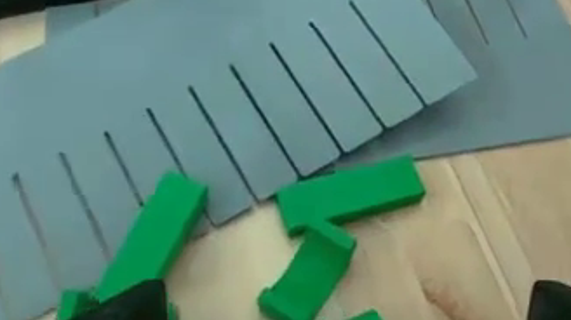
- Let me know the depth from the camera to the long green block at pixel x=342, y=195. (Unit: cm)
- 35.3 cm from the camera.
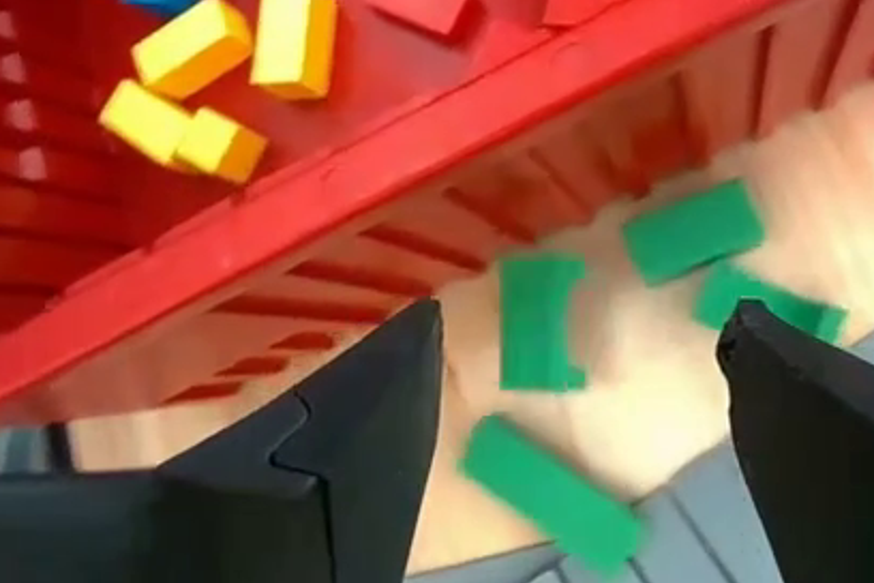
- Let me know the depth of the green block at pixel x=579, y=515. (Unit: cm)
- 32.3 cm from the camera.
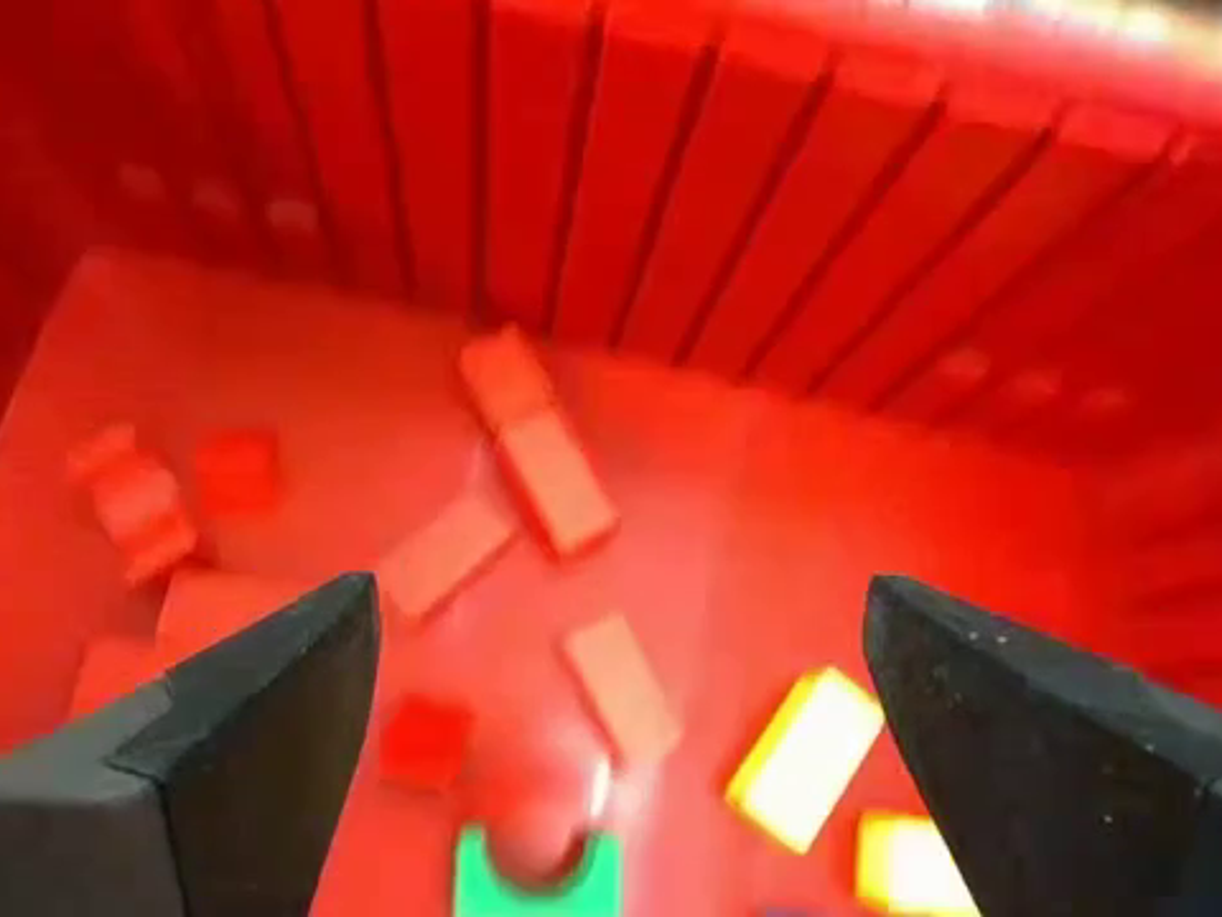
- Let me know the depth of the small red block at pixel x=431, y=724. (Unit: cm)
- 32.4 cm from the camera.
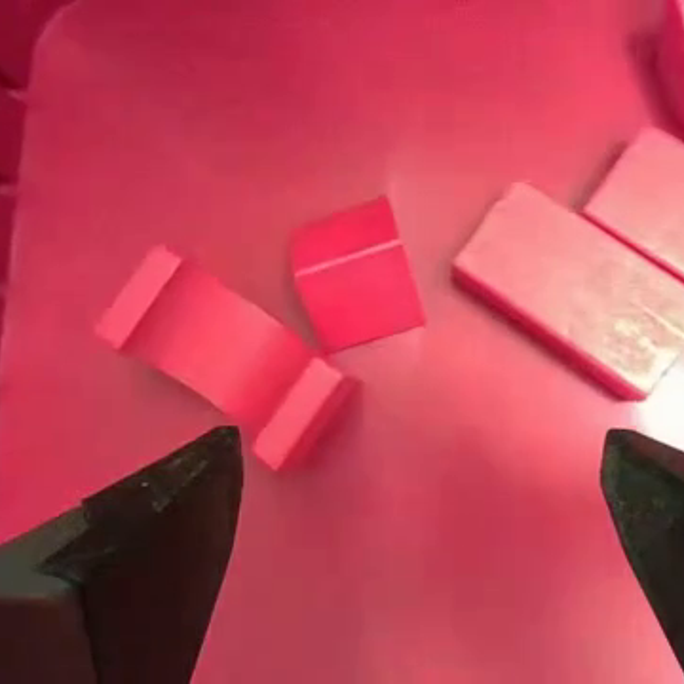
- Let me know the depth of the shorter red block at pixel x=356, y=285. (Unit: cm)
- 16.8 cm from the camera.
